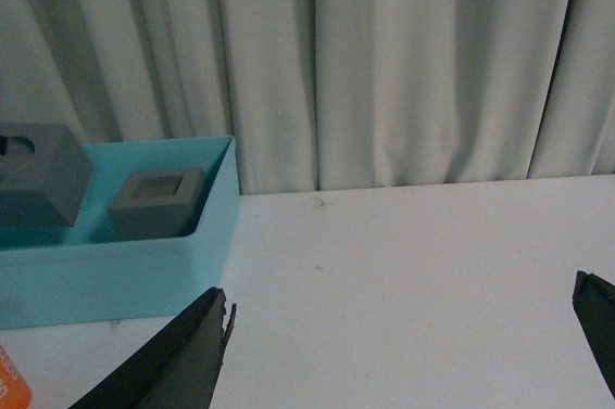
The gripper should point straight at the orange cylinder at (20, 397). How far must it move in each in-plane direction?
Pointing the fingers straight at the orange cylinder at (20, 397) calls for a shift of 277mm left and 250mm down.
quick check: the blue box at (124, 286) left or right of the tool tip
To center on the blue box at (124, 286), the arm must translate left.
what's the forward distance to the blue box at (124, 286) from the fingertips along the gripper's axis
The fingertips would draw level with the blue box at (124, 286) after a forward move of 240mm.
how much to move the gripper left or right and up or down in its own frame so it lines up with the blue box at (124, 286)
The in-plane displacement from the gripper axis to the blue box at (124, 286) amounts to 226mm left and 218mm down.
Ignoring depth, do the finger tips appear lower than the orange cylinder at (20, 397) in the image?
No.
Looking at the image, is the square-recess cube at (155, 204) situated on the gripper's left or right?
The lateral correction needed for the square-recess cube at (155, 204) is to the left.
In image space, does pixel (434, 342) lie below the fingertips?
Yes.
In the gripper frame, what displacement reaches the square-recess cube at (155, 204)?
The hand-frame displacement from the fingertips to the square-recess cube at (155, 204) is 221mm left, 178mm down and 328mm forward.
